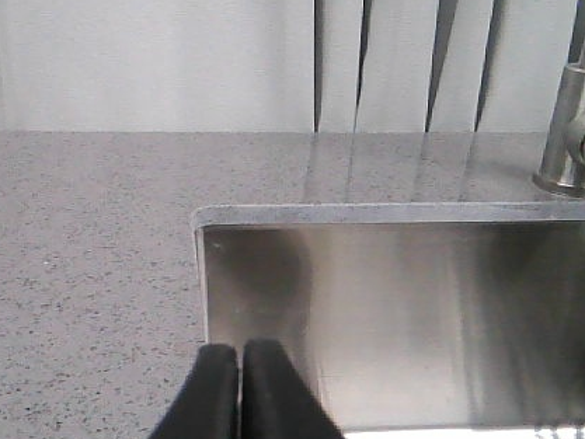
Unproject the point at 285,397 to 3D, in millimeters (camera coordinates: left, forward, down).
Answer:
(1, 96, 25)

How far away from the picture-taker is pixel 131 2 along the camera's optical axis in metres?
0.578

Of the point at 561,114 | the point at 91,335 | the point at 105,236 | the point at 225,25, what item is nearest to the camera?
the point at 91,335

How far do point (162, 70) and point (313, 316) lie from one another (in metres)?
0.256

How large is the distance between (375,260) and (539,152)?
213 millimetres

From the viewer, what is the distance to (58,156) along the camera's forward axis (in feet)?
1.795

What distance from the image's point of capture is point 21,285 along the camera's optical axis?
361mm

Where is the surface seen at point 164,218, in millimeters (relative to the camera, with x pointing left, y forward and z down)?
(85, 454, -1)

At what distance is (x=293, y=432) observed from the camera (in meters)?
0.088

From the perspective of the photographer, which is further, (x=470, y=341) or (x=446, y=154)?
(x=446, y=154)

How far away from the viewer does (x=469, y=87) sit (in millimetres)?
660

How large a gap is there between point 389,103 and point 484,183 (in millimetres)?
140

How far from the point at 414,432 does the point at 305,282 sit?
0.557ft

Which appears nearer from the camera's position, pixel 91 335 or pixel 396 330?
pixel 91 335

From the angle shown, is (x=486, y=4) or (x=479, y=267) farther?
(x=486, y=4)

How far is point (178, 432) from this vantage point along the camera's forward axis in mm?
86

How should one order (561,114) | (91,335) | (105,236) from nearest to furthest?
1. (91,335)
2. (105,236)
3. (561,114)

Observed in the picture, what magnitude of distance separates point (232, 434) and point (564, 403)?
56.7 cm

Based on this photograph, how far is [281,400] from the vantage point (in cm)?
9.6

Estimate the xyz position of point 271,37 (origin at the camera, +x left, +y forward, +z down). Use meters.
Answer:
(0.019, 0.609, -0.159)

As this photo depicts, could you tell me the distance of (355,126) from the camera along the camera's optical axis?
65.5 centimetres

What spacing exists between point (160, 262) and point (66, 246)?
6.0 centimetres

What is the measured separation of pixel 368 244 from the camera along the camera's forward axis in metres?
0.508
